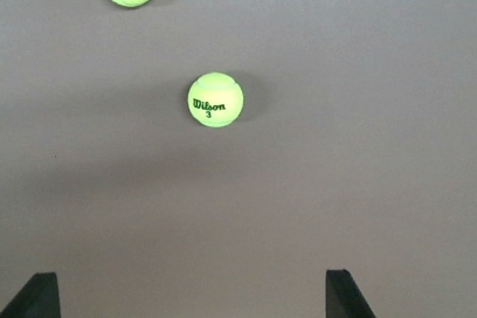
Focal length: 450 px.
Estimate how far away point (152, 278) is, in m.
0.662
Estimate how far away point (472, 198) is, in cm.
63.0
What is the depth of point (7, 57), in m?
0.597
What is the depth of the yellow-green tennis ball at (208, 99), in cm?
54.8
